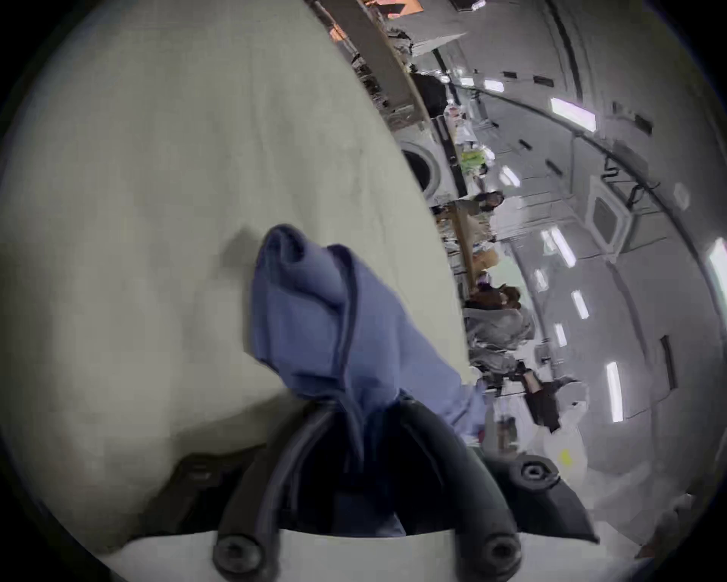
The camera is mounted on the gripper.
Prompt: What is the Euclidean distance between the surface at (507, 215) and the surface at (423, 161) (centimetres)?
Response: 618.0 cm

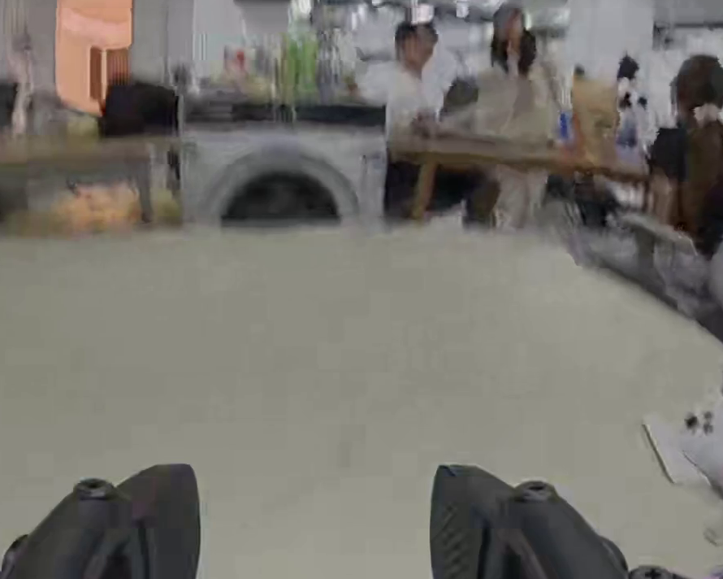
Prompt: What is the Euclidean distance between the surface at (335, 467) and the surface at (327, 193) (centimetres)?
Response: 104.9 cm

